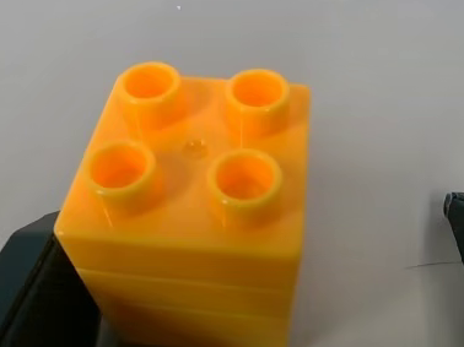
**Question:** Do you know how wide the orange-yellow cube is? A rough figure will do. Don't use digits.
**Answer:** Three centimetres

**Question:** So how long's the orange-yellow cube? A rough figure will do. Don't use digits.
**Answer:** Five centimetres

